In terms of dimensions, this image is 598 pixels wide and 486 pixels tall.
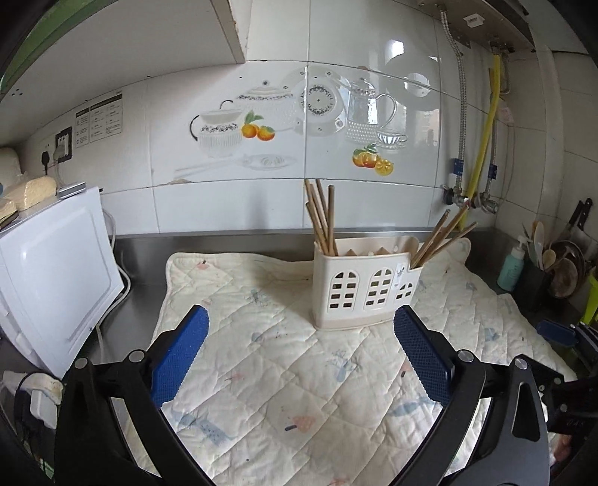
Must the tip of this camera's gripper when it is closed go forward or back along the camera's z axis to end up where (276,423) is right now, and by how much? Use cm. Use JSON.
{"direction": "forward", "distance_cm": 8.3}

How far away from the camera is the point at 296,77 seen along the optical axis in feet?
1.22

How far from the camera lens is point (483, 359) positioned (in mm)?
269

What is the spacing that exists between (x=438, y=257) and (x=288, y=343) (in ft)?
1.49

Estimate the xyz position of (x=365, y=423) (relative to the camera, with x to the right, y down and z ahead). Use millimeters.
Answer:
(79, 225, 211)

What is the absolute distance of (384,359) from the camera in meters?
0.31

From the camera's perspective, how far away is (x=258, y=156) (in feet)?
1.40

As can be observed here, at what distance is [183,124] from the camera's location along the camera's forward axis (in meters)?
0.38

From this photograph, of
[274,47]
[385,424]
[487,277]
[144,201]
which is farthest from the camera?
[487,277]

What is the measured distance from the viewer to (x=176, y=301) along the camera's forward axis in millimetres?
414

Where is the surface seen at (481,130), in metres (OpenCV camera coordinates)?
(0.512, -0.317, 0.448)

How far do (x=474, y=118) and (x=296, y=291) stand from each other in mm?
664

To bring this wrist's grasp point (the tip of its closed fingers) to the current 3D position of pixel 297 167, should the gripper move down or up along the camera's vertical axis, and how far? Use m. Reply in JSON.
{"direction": "up", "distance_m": 0.185}

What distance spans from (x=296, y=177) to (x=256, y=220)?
4.87 inches

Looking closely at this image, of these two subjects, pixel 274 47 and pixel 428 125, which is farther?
pixel 428 125

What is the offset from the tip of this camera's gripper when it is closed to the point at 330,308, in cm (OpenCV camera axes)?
(4.6, 7.3, 22.8)

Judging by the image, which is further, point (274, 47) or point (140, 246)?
point (140, 246)

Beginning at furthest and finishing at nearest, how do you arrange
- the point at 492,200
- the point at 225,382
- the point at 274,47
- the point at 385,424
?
1. the point at 492,200
2. the point at 274,47
3. the point at 225,382
4. the point at 385,424

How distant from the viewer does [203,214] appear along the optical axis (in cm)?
45.9

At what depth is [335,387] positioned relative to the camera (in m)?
0.27

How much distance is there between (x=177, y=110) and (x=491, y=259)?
96.5 centimetres

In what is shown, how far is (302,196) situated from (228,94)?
265 mm

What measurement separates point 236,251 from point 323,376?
0.31 metres

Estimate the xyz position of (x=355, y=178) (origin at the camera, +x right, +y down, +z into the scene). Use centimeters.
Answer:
(11.7, -13.6, 47.2)

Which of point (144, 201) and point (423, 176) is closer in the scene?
point (144, 201)

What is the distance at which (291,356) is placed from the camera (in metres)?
0.32

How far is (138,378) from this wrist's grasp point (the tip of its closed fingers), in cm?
9.6
